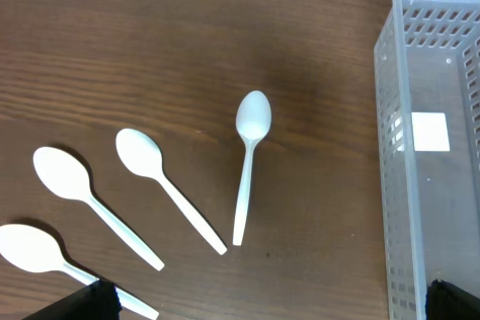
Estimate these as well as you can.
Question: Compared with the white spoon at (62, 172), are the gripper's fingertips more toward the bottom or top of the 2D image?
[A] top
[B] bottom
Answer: B

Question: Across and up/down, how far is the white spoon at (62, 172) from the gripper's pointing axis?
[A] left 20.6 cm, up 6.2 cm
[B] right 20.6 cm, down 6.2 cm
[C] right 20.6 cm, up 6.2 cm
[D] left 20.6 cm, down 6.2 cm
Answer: D

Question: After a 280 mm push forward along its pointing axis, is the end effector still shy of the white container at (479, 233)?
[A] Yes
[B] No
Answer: B

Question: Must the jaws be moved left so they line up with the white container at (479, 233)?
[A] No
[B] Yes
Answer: A

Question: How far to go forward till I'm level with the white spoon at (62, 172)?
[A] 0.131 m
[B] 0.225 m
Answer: B

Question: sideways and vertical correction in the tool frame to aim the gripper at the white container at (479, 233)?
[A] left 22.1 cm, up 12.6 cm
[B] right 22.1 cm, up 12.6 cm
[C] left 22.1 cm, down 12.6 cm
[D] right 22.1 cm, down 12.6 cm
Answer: D

